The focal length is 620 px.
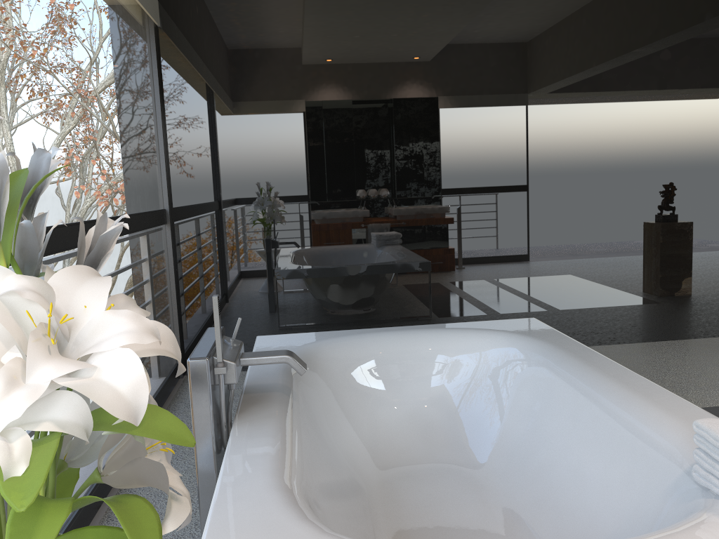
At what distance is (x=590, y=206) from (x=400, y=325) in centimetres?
151

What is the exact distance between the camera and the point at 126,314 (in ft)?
2.19

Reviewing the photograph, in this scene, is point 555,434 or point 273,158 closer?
point 555,434

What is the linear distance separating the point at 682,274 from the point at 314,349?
2.95 metres

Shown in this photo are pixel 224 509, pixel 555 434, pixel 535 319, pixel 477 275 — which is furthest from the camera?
pixel 477 275

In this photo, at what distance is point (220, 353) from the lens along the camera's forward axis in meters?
1.76

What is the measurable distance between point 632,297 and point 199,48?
329cm

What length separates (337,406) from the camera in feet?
8.44

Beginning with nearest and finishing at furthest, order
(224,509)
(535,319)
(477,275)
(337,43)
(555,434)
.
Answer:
1. (224,509)
2. (555,434)
3. (535,319)
4. (337,43)
5. (477,275)

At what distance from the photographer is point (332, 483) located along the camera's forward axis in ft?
6.56

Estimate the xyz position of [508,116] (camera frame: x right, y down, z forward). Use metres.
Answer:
(0.97, -0.96, 4.05)

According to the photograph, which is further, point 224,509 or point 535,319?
point 535,319

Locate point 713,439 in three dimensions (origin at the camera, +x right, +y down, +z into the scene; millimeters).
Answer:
(733, 365, 1289)

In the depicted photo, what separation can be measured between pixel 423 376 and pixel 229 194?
1.87 meters

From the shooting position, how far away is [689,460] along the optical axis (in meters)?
1.51

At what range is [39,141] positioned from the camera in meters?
2.87

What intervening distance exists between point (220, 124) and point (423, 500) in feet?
8.56

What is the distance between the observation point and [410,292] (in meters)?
4.12

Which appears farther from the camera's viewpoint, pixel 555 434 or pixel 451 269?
pixel 451 269

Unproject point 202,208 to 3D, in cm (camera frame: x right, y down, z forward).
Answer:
(-99, -35, 392)

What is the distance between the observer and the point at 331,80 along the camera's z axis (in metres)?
3.91

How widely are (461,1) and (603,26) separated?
37.4 inches

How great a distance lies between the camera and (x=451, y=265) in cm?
413
